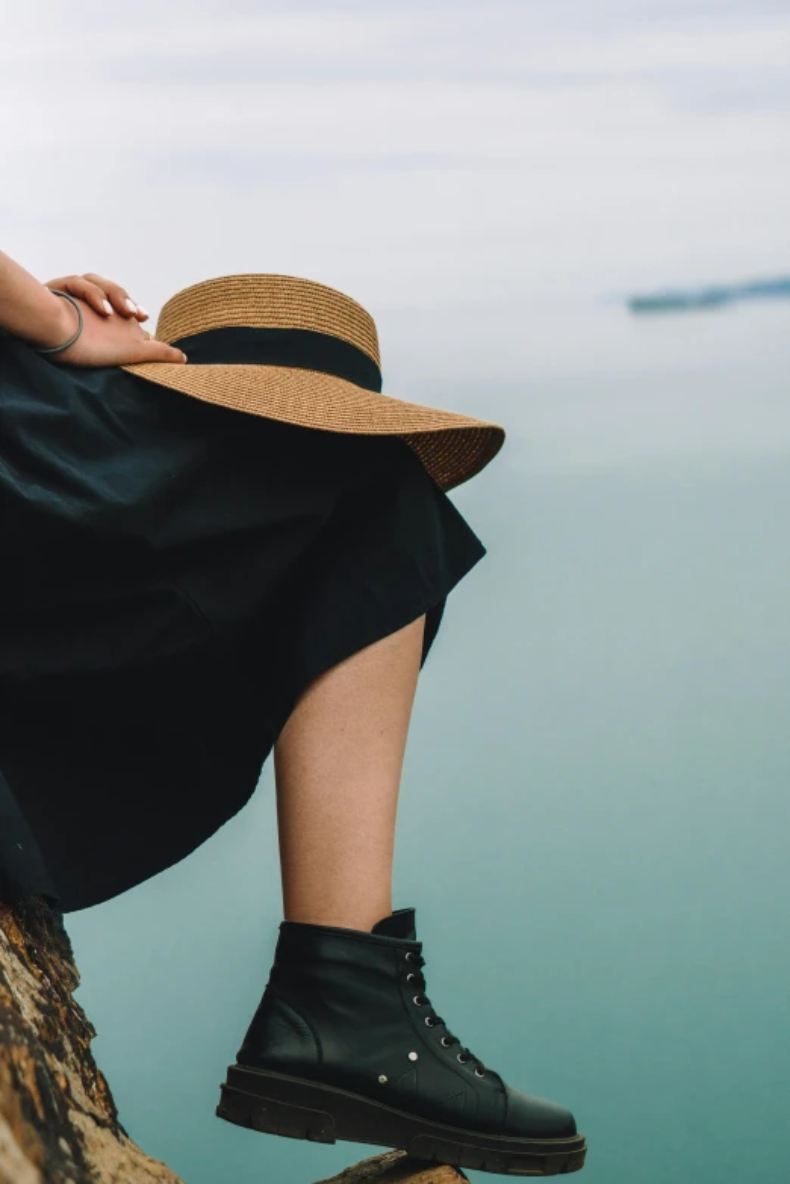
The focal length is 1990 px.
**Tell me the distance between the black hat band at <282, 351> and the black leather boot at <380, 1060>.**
Approx. 56 centimeters.

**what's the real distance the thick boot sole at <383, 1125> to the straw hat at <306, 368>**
Approx. 59 centimeters.

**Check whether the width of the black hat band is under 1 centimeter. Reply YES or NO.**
NO.

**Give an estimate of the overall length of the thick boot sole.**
Approx. 26 centimeters.

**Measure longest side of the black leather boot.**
Approx. 25 centimeters.

